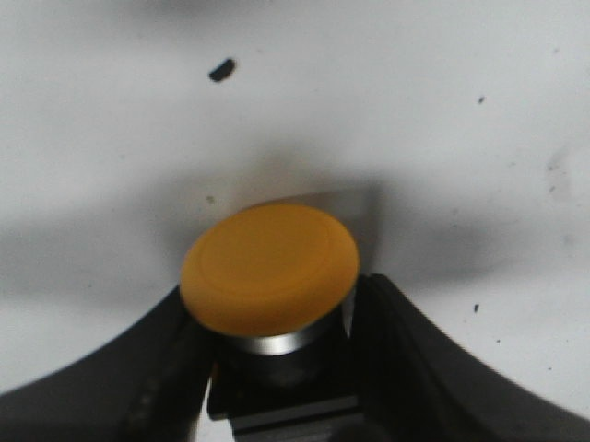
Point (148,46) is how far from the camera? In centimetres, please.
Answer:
9.0cm.
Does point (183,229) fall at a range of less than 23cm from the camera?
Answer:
Yes.
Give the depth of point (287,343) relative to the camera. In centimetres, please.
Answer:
9.5cm.
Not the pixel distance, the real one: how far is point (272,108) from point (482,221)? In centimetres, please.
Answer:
6.3cm.
